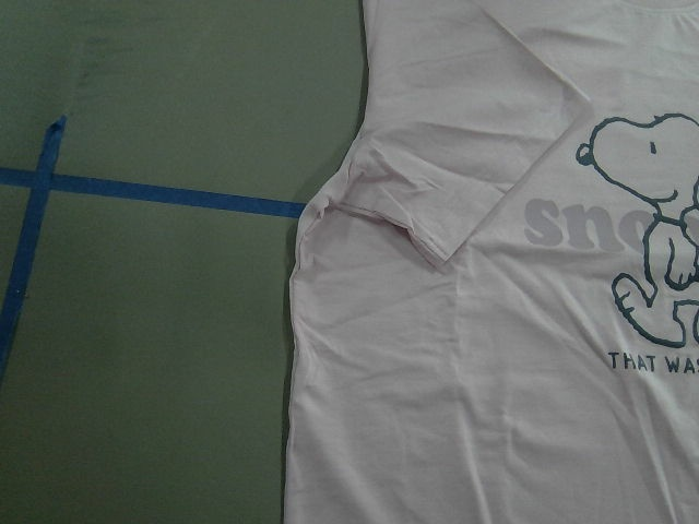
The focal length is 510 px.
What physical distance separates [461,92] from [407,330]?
0.168m

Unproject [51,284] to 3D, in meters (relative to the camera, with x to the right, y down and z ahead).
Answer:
(-0.166, 0.011, 0.282)

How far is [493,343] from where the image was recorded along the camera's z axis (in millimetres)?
310

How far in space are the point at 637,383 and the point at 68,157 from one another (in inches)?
14.68

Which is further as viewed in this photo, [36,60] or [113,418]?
[36,60]

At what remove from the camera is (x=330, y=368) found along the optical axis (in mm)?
292

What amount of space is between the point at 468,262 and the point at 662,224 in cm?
14.4

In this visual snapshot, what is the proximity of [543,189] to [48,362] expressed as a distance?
31.5 cm

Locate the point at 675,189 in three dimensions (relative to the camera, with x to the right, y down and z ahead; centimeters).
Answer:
(22.8, -5.3, 35.4)

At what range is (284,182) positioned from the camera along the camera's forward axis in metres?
0.315

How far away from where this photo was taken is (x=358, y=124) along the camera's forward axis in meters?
0.331

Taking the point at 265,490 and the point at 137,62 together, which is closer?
the point at 265,490

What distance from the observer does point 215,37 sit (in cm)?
33.1

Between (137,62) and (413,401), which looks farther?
(137,62)

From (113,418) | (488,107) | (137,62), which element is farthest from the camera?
(488,107)

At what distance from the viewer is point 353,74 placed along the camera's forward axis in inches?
13.36

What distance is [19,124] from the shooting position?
0.299 meters

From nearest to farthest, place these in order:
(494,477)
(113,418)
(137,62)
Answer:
(113,418), (494,477), (137,62)

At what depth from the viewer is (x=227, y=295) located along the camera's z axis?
294mm

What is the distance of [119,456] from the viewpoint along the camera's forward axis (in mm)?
267

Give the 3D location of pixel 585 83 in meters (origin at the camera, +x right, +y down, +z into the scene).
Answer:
(0.170, -0.131, 0.365)

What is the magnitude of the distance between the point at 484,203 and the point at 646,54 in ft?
0.614

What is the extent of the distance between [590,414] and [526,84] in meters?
0.224
